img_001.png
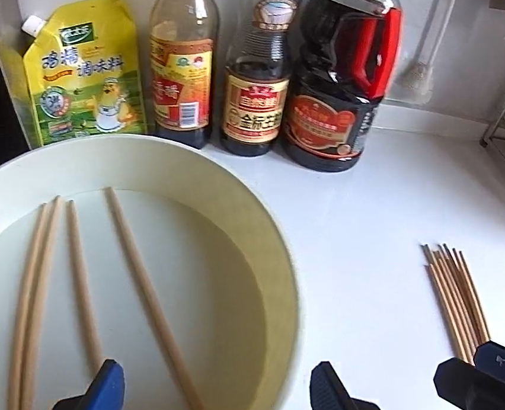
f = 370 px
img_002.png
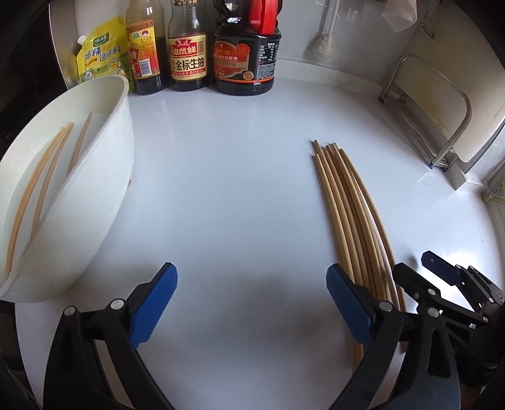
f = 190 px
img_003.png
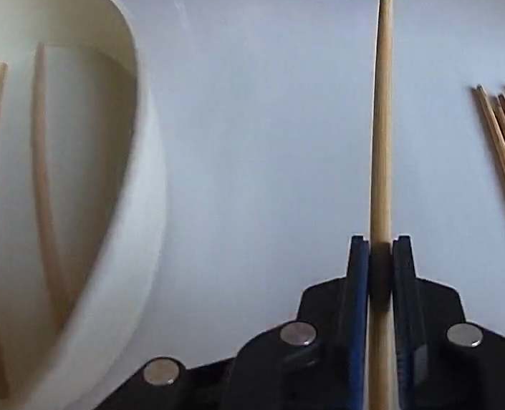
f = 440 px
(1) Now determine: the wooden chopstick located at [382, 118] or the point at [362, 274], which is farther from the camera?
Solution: The wooden chopstick located at [382, 118].
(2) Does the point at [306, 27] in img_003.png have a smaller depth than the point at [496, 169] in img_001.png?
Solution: Yes.
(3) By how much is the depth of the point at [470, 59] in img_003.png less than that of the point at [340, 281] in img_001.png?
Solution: 5 cm.
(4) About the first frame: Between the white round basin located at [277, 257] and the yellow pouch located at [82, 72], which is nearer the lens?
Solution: The white round basin.
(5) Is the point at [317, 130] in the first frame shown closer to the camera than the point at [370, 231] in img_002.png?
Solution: No.
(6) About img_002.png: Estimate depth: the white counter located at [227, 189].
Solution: 17 cm.
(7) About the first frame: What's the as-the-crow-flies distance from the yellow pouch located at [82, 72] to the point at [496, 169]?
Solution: 60 cm.
